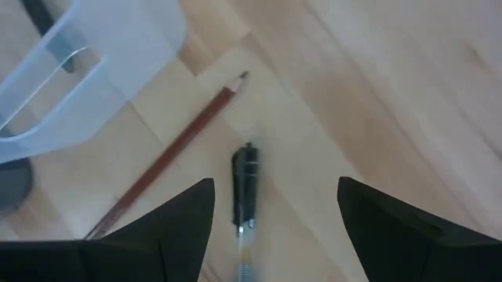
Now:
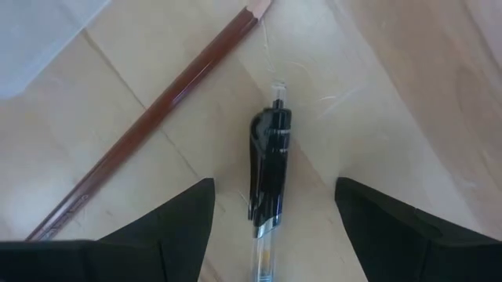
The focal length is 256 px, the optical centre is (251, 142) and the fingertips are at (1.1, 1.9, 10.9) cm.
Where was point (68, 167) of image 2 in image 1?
[113, 188]
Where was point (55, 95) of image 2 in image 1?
[108, 141]
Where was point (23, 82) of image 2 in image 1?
[89, 133]
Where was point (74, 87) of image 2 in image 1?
[121, 136]
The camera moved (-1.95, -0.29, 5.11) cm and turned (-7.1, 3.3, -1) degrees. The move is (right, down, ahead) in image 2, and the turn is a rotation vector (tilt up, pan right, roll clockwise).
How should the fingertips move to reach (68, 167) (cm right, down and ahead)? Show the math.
Match in image 1: (113, 188)
Lens distortion: small
Corrected for the turn = (113, 188) rotated by (7.1, -3.3, 1) degrees = (95, 154)
Shift in x = 95 − 68 = 27 px
Pixels from centre = 95 − 251 = -156 px
Depth = (focal length × move right − pixels from centre × move ahead) / shift = (256 × (-1.95) − (-156) × 5.11) / 27 = (-499.2 − (-797.16)) / 27 = 297.96 / 27 = 11.0 cm
Right of the camera = (x − centre x) × depth / focal length = (68 − 251) × 11.0 / 256 = -7.9 cm
Down from the camera = (y − centre y) × depth / focal length = (167 − 142) × 11.0 / 256 = 1.1 cm
Offset = (right, down, depth) − fingertips = (-7.9, 1.1, 11.0) − (1.1, 1.9, 10.9) = (-9.0, -0.8, 0.1) cm
Between the fingers? no
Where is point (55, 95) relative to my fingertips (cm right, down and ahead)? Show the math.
Match in image 1: (108, 141)
Lens distortion: small
Corrected for the turn = (108, 141) rotated by (7.1, -3.3, 1) degrees = (87, 106)
Shift in x = 87 − 55 = 32 px
Pixels from centre = 87 − 251 = -164 px
Depth = (focal length × move right − pixels from centre × move ahead) / shift = (256 × (-1.95) − (-164) × 5.11) / 32 = (-499.2 − (-838.04)) / 32 = 338.84 / 32 = 10.6 cm
Right of the camera = (x − centre x) × depth / focal length = (55 − 251) × 10.6 / 256 = -8.1 cm
Down from the camera = (y − centre y) × depth / focal length = (95 − 142) × 10.6 / 256 = -1.9 cm
Offset = (right, down, depth) − fingertips = (-8.1, -1.9, 10.6) − (1.1, 1.9, 10.9) = (-9.2, -3.8, -0.3) cm
Between the fingers? no
